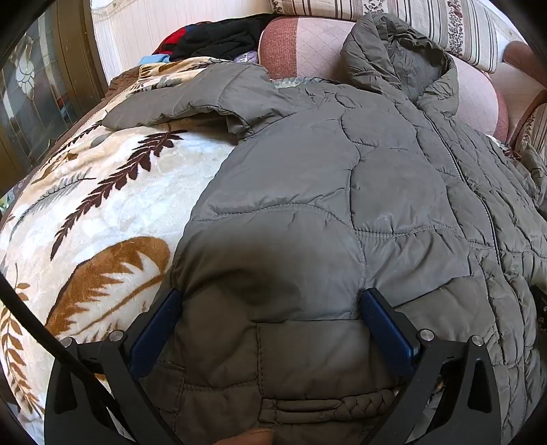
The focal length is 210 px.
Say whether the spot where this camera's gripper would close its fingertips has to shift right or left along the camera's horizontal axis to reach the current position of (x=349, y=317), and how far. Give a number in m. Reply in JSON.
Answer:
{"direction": "right", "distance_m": 0.039}

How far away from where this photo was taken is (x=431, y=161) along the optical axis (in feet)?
0.545

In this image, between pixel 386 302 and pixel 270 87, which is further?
pixel 270 87

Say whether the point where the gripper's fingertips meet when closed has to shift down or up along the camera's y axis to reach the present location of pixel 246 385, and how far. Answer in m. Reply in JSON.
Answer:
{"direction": "down", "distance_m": 0.038}

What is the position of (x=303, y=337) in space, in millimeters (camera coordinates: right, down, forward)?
(14, 50, 87)

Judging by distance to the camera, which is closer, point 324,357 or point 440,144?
point 324,357

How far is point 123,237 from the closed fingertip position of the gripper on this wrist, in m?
0.126

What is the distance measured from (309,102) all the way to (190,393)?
300mm

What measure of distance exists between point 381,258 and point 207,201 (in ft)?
0.345

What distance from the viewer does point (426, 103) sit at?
0.257 meters

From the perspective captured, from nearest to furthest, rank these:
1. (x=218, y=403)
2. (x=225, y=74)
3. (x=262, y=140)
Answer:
(x=218, y=403), (x=262, y=140), (x=225, y=74)

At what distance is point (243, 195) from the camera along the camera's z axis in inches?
4.79

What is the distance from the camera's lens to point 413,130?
20.1 centimetres

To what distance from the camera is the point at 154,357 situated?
0.221 ft

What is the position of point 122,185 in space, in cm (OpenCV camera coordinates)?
(-15.9, -4.5, 17.9)

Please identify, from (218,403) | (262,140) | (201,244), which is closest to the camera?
(218,403)

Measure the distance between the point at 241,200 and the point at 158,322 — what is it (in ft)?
0.261

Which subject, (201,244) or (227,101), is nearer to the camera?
(201,244)

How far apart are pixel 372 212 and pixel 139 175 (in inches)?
8.57

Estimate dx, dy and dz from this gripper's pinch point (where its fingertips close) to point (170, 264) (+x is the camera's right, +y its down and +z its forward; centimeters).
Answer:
(-7.0, -1.0, 0.2)

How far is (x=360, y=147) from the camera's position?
0.530ft

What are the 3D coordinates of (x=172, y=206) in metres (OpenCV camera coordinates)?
(-0.085, -0.018, 0.163)

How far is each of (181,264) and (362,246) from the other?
100 mm

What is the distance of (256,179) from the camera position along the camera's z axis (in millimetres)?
129

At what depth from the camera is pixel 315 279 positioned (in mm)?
97

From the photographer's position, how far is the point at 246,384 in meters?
0.077

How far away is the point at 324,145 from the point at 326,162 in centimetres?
2.4
